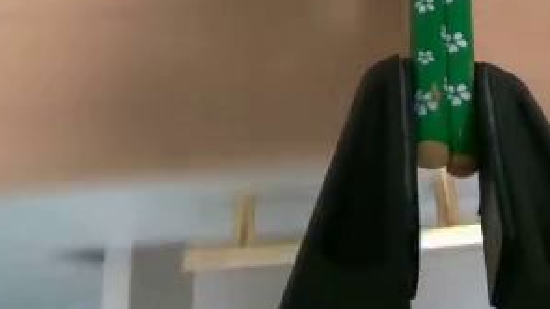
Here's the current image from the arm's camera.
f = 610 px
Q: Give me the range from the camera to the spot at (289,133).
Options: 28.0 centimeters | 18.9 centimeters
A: 18.9 centimeters
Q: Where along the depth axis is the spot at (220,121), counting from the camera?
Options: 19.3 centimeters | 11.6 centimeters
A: 19.3 centimeters
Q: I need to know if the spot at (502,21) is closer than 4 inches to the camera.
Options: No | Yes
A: No
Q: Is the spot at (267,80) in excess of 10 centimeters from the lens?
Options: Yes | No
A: Yes
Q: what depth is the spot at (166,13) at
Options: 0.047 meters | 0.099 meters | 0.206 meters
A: 0.206 meters
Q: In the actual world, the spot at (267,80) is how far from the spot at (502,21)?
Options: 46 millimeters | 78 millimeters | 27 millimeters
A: 78 millimeters
